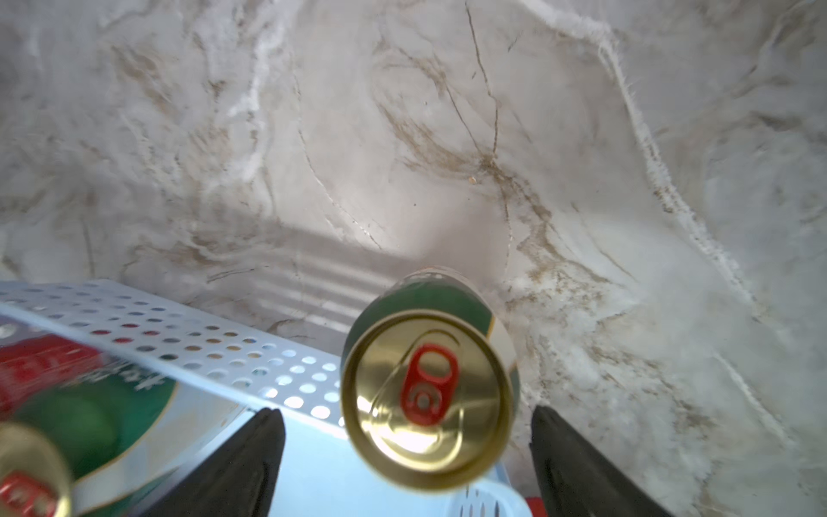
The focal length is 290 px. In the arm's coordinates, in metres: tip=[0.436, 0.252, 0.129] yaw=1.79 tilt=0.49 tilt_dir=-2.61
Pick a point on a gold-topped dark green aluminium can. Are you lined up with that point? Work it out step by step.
Gold-topped dark green aluminium can: pixel (429, 358)
Spot straight below the gripper: (409, 422)
Gap right in the image ≈ 0.006 m
Gap up in the image ≈ 0.021 m
Image right, in the arm's axes = (cos(yaw), sin(yaw)) = (cos(1.79), sin(1.79)) = (-0.217, 0.976)
Image up, in the arm's axes = (-sin(yaw), cos(yaw)) = (-0.976, -0.217)
Move = gap right × image right + gap up × image up = 0.006 × (-0.217, 0.976) + 0.021 × (-0.976, -0.217) = (-0.022, 0.001) m
New position = tip + move = (0.436, 0.252) + (-0.022, 0.001) = (0.414, 0.253) m
Distance to move = √((-0.022)² + 0.001²) = 0.022 m
Lined up (within 0.02 m)? 0.022 ≥ 0.02, so no
